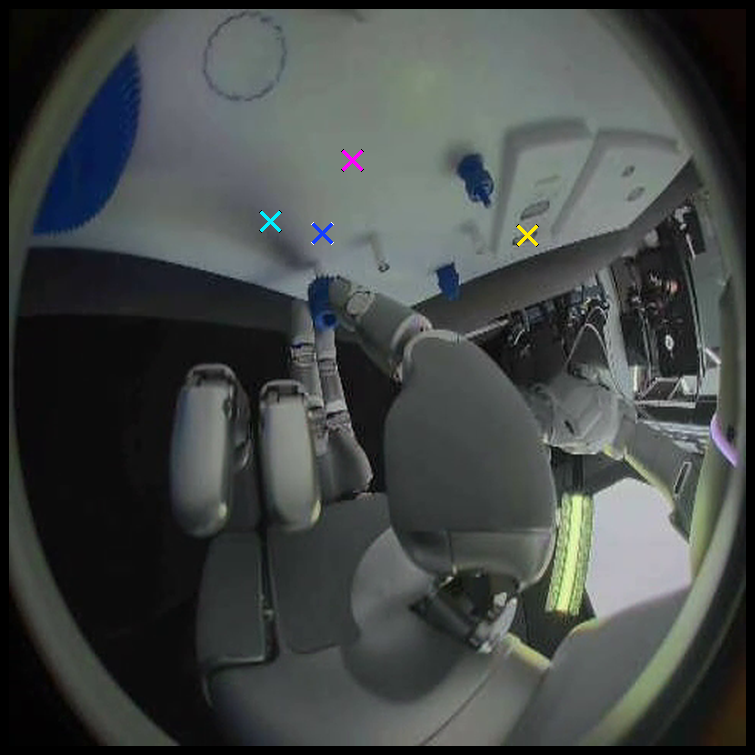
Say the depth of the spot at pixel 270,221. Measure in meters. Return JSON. {"answer_m": 0.08}
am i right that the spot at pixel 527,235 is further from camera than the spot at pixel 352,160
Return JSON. {"answer": true}
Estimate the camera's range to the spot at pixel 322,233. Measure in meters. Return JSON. {"answer_m": 0.11}
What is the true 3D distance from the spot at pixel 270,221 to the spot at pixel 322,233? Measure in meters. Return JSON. {"answer_m": 0.03}
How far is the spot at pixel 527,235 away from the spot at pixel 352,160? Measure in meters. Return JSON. {"answer_m": 0.16}
